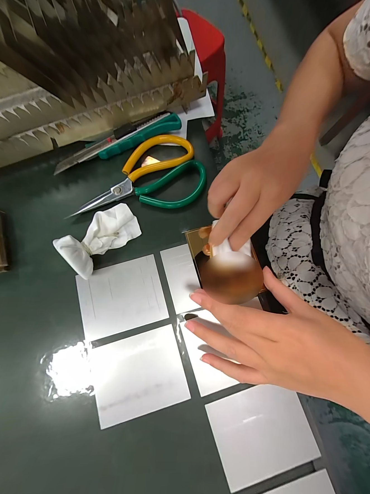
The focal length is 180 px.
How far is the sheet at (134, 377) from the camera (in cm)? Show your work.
Edges: (94, 390), (181, 362)
Real size ≈ 10.6 cm
Size in pixels = √((181 - 94)² + (390 - 362)²) = 91 px
Depth = focal length × real size / size in pixels = 180 × 10.6 / 91 = 21.0 cm
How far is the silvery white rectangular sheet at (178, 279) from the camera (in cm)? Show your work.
Edges: (174, 246), (191, 310)
Real size ≈ 8.3 cm
Size in pixels = √((191 - 174)² + (310 - 246)²) = 66 px
Depth = focal length × real size / size in pixels = 180 × 8.3 / 66 = 22.6 cm
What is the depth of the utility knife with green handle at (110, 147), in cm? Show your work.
Edges: (55, 168), (179, 117)
Real size ≈ 18.7 cm
Size in pixels = √((179 - 55)² + (168 - 117)²) = 134 px
Depth = focal length × real size / size in pixels = 180 × 18.7 / 134 = 25.1 cm
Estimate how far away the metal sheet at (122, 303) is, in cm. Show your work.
Edges: (80, 309), (161, 286)
Real size ≈ 10.4 cm
Size in pixels = √((161 - 80)² + (309 - 286)²) = 84 px
Depth = focal length × real size / size in pixels = 180 × 10.4 / 84 = 22.3 cm
